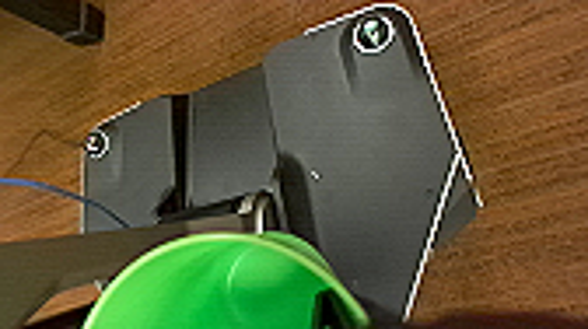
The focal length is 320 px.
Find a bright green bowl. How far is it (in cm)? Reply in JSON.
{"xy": [229, 281], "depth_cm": 17.5}
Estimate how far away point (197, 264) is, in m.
0.15
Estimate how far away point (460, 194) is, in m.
0.38
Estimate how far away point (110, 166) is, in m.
0.60
